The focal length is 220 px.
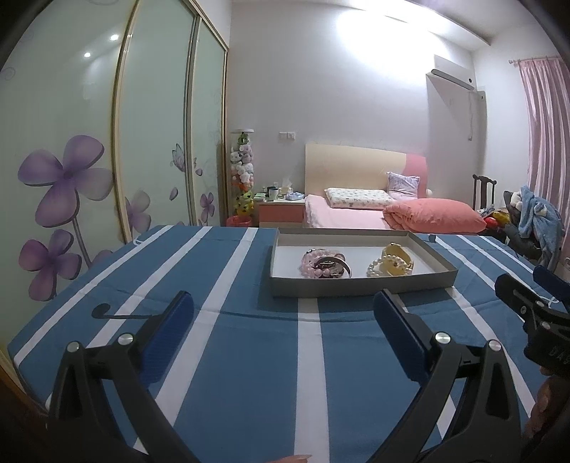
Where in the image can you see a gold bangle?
(399, 258)

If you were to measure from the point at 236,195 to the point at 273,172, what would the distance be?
46.6 cm

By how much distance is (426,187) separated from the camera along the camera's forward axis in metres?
2.271

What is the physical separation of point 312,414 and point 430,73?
323.6 centimetres

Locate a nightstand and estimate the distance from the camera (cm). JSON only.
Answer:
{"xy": [281, 209], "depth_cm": 210.6}

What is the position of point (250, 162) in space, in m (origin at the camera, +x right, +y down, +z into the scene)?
(-0.348, -0.719, 2.165)

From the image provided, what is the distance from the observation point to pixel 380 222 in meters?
1.590

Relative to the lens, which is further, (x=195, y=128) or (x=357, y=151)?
(x=357, y=151)

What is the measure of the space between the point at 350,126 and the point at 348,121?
6.0cm

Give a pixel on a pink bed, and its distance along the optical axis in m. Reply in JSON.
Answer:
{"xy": [356, 213], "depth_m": 1.787}

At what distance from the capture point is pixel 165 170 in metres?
1.194

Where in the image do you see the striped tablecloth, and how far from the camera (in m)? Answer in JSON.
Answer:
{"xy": [221, 342], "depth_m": 0.220}

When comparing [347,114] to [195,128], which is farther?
[347,114]

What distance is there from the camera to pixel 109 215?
0.697 metres

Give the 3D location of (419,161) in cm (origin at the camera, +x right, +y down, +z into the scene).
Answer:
(158.7, -83.8, 212.7)

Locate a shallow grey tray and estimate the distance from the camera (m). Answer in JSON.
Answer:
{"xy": [360, 285], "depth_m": 0.295}

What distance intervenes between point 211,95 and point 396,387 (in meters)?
2.255

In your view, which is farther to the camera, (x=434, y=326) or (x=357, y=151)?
(x=357, y=151)

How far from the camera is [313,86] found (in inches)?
78.38

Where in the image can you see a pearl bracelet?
(378,267)

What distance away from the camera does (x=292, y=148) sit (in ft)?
7.334

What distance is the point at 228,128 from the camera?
7.122 ft

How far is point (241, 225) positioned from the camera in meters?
2.051
